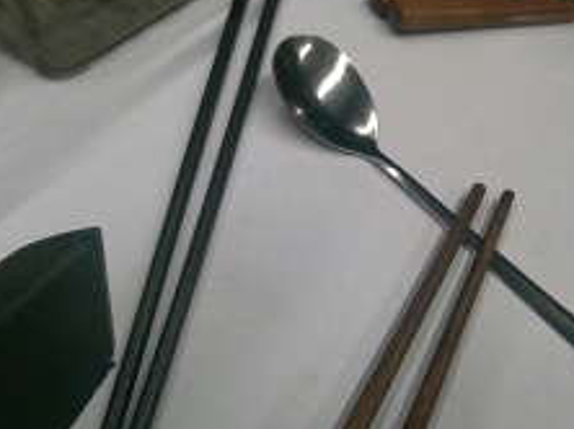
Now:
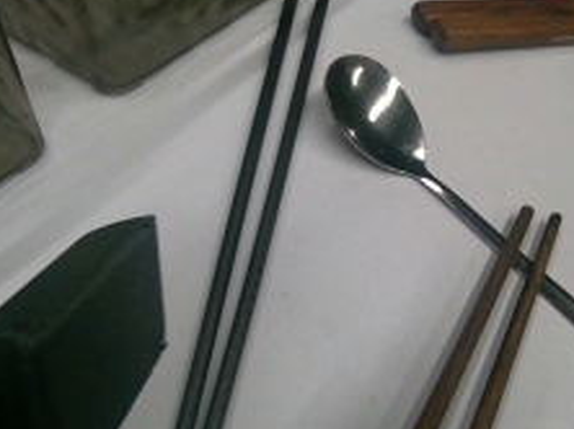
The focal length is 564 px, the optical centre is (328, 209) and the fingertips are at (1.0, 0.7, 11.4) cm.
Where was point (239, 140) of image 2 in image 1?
[186, 123]
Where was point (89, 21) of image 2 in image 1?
[27, 2]
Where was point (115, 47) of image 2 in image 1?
[59, 30]
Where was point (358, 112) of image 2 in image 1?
[306, 91]
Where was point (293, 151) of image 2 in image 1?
[241, 133]
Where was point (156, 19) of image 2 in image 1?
[101, 1]
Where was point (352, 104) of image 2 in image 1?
[300, 83]
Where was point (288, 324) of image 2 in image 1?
[229, 306]
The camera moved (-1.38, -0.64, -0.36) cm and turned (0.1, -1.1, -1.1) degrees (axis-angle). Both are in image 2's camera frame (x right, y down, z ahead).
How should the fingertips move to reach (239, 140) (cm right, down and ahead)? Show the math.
Match in image 1: (186, 123)
Lens distortion: small
Corrected for the turn = (186, 123) rotated by (-0.1, 1.1, 1.1) degrees = (199, 122)
Shift in x = 199 − 239 = -40 px
Pixels from centre = 199 − 328 = -129 px
Depth = (focal length × move right − pixels from centre × move ahead) ÷ shift = (564 × (-1.38) − (-129) × (-0.36)) ÷ (-40) = (-778.32 − 46.44) ÷ (-40) = -824.76 ÷ (-40) = 20.6 cm
Right of the camera = (x − centre x) × depth ÷ focal length = (239 − 328) × 20.6 ÷ 564 = -3.3 cm
Down from the camera = (y − centre y) × depth ÷ focal length = (140 − 209) × 20.6 ÷ 564 = -2.5 cm
Offset = (right, down, depth) − fingertips = (-3.3, -2.5, 20.6) − (1.0, 0.7, 11.4) = (-4.3, -3.2, 9.2) cm
Between the fingers? no
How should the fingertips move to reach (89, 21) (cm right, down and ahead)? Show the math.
Match in image 1: (27, 2)
Lens distortion: small
Corrected for the turn = (27, 2) rotated by (-0.1, 1.1, 1.1) degrees = (45, 0)
Shift in x = 45 − 89 = -44 px
Pixels from centre = 45 − 328 = -283 px
Depth = (focal length × move right − pixels from centre × move ahead) ÷ shift = (564 × (-1.38) − (-283) × (-0.36)) ÷ (-44) = (-778.32 − 101.88) ÷ (-44) = -880.2 ÷ (-44) = 20.0 cm
Right of the camera = (x − centre x) × depth ÷ focal length = (89 − 328) × 20.0 ÷ 564 = -8.5 cm
Down from the camera = (y − centre y) × depth ÷ focal length = (21 − 209) × 20.0 ÷ 564 = -6.7 cm
Offset = (right, down, depth) − fingertips = (-8.5, -6.7, 20.0) − (1.0, 0.7, 11.4) = (-9.5, -7.4, 8.6) cm
Between the fingers? no
